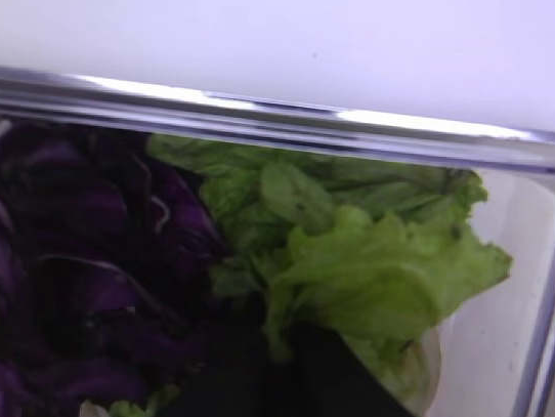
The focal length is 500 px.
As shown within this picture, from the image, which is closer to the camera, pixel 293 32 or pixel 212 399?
pixel 212 399

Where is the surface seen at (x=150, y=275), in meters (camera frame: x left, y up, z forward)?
(0.035, -0.018, 0.139)

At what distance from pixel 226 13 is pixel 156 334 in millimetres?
93

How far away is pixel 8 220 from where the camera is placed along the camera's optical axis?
0.425ft

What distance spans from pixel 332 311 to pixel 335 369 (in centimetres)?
1.9

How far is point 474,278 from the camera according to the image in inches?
4.10

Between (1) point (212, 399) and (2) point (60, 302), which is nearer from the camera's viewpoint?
(1) point (212, 399)

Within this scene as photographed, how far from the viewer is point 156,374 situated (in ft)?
0.491

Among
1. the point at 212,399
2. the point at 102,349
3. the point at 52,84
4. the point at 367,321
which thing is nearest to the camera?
the point at 212,399

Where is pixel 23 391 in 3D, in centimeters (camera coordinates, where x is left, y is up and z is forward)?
(7.1, -5.1, 14.4)

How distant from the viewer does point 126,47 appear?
144 mm

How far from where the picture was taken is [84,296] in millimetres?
141

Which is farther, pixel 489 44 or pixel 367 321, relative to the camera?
pixel 489 44

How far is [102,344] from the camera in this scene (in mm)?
147

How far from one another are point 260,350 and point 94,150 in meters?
0.069

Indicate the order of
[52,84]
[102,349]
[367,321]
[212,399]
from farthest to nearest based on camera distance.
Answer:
1. [102,349]
2. [52,84]
3. [367,321]
4. [212,399]

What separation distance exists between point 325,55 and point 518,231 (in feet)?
0.261

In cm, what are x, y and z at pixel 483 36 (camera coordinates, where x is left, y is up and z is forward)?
(-5.9, 4.9, 14.1)

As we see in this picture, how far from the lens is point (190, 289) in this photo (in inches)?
5.65

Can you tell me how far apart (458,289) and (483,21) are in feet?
0.268

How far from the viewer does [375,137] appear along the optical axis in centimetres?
12.6

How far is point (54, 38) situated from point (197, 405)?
116 mm

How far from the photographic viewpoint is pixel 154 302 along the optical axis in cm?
13.4
